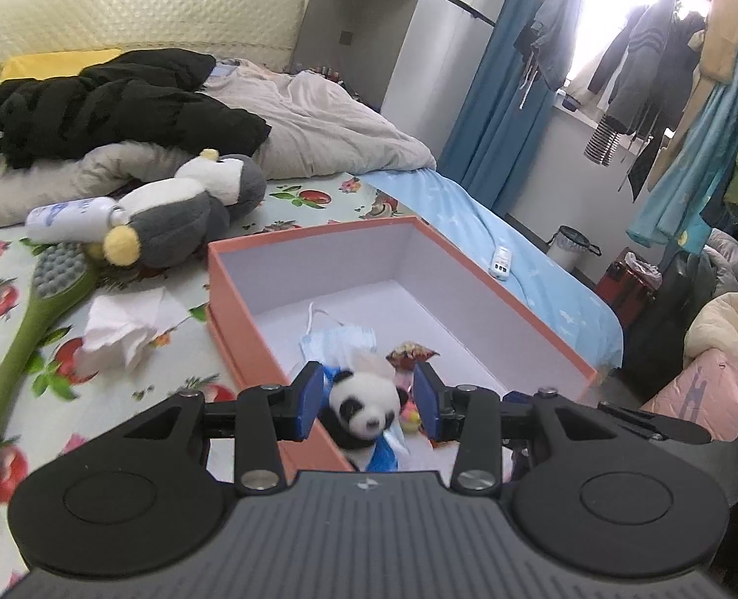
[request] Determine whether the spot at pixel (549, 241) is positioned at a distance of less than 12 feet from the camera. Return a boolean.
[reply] True
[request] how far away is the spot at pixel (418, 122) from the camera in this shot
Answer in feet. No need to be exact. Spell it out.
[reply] Seven feet.
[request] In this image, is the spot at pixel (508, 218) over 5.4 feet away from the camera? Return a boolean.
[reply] True
